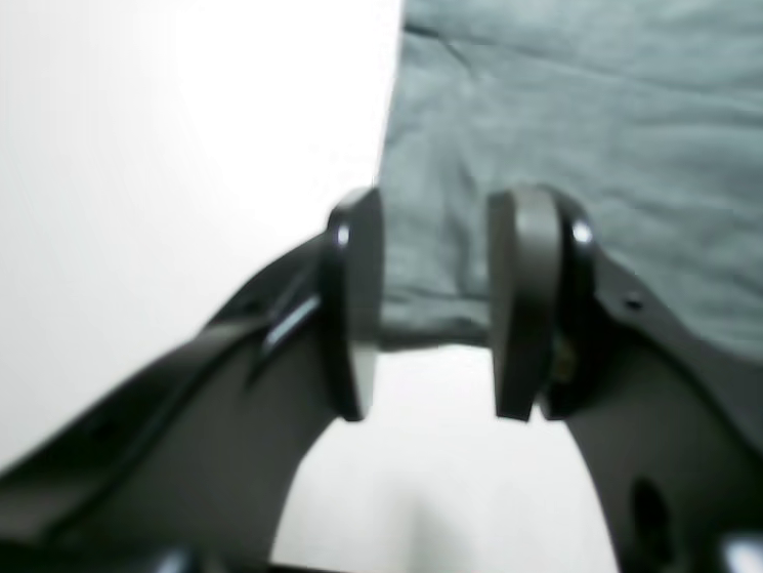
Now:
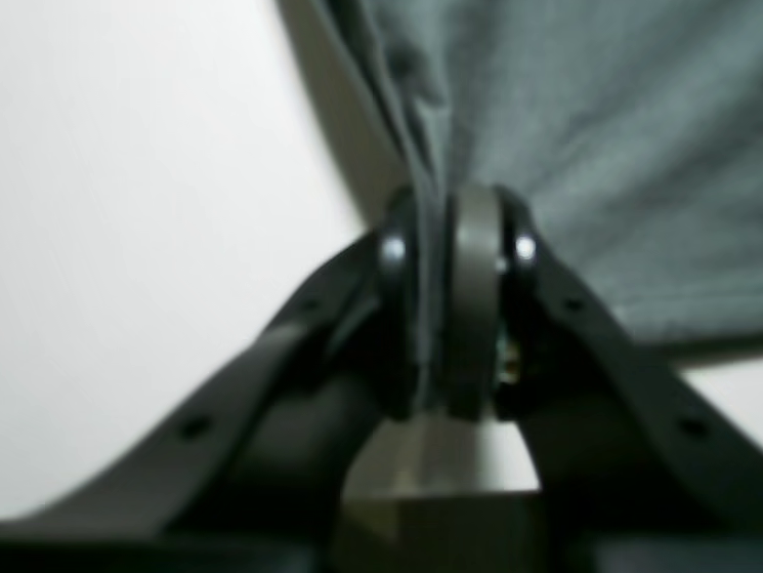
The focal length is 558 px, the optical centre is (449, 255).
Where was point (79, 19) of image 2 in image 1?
[283, 185]
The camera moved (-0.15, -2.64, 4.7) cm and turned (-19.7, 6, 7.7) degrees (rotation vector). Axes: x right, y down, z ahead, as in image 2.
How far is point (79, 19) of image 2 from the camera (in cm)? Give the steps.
In image 1: (283, 185)
Lens distortion: small
With the camera's turn undone = (283, 185) rotated by (19.7, -6, -7.7) degrees = (172, -2)
Shift in x = 172 - 79 = 93 px
Pixels from centre = 172 - 449 = -277 px
Depth = (focal length * move right - pixels from centre * move ahead) / shift = (558 * (-0.15) - (-277) * 4.7) / 93 = (-83.7 - (-1301.9)) / 93 = 1218.2 / 93 = 13.1 cm
